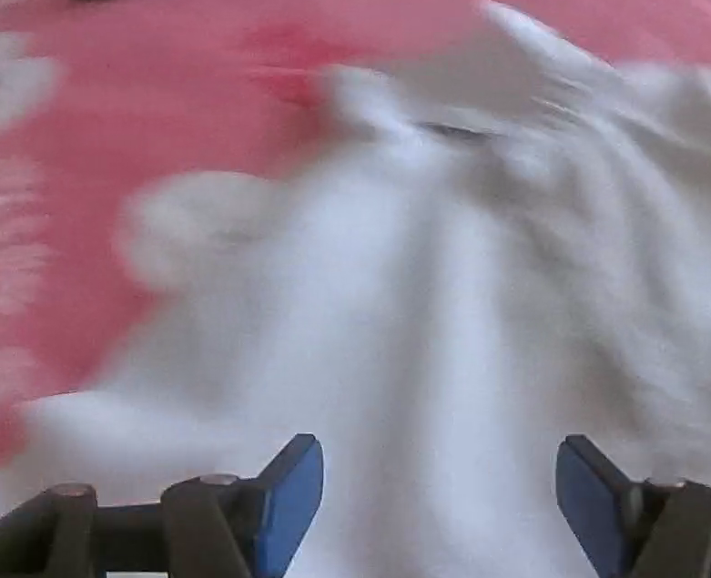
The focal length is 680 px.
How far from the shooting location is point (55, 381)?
1.103 feet

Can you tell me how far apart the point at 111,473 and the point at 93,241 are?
16.0 cm

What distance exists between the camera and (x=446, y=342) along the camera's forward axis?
0.319 metres

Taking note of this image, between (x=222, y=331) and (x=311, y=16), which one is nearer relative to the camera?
(x=222, y=331)

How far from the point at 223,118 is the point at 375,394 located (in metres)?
0.230

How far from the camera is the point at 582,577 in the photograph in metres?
0.248

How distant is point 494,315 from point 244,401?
0.419 ft

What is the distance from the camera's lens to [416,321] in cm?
32.8

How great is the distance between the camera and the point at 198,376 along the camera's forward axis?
0.325 meters

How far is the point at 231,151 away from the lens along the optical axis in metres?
0.419

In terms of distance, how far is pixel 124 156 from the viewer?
433 mm

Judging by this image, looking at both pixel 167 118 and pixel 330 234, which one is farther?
pixel 167 118

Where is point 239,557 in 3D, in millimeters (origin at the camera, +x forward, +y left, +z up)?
(78, 15, -33)

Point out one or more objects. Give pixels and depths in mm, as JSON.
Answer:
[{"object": "rumpled white garment", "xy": [580, 251], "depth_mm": 341}, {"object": "pink bedspread", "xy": [161, 33], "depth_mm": 521}]

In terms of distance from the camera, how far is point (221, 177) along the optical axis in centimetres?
40.6

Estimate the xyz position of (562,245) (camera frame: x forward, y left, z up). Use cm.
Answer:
(34.6, -10.9, 2.3)

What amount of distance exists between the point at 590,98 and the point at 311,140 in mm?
176
